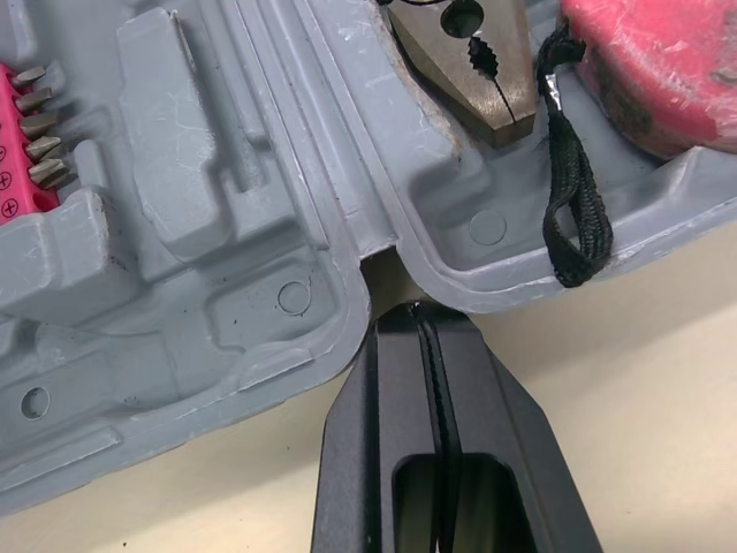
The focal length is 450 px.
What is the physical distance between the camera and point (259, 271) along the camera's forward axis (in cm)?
10.9

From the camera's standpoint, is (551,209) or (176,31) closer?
(551,209)

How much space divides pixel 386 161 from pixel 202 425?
64 millimetres

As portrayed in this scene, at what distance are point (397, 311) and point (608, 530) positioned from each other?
0.074 m

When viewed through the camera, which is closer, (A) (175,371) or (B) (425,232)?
(B) (425,232)

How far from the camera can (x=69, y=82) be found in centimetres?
12.5

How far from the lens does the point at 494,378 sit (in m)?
0.070

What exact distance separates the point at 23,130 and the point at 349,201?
9.9 centimetres

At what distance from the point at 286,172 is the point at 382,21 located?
3.8 cm

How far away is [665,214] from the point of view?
0.076 m

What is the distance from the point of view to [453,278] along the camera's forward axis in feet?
0.271

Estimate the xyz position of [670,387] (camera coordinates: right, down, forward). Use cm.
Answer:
(7.2, 2.6, 10.6)

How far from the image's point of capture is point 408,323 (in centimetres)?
8.1

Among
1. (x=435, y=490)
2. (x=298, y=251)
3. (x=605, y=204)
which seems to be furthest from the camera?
(x=298, y=251)

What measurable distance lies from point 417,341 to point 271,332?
0.043 meters

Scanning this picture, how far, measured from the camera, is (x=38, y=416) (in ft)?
0.369

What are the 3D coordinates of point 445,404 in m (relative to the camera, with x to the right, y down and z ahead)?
(0.011, 0.019, 0.066)

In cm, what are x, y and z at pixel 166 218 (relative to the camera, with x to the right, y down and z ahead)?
(-4.5, -1.3, 9.9)

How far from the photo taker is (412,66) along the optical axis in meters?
0.102

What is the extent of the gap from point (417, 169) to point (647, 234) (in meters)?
0.042

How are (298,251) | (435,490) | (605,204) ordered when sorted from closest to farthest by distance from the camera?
(435,490) < (605,204) < (298,251)

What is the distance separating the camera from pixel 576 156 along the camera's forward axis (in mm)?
83
